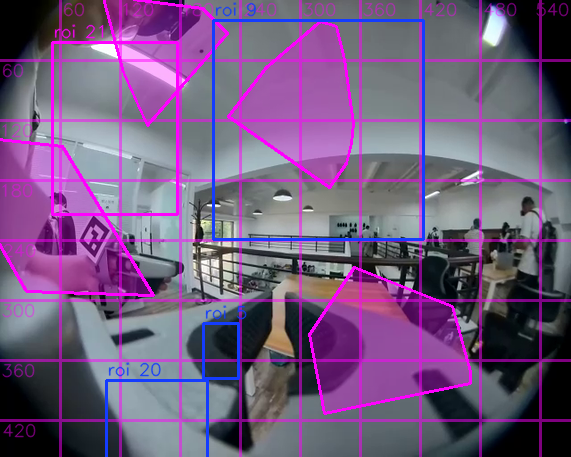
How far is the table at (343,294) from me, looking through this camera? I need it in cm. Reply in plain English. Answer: I'd say 99 cm.
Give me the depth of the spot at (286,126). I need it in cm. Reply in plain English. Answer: That's 171 cm.
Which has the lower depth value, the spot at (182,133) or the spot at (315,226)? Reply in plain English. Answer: The spot at (182,133), it seems.
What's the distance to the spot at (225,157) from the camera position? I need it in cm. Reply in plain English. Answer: Depth: 213 cm.
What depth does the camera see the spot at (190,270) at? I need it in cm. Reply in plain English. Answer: 224 cm, roughly.
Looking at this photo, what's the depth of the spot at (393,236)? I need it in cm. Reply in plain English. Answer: The depth is 551 cm.
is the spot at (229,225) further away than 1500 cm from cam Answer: no
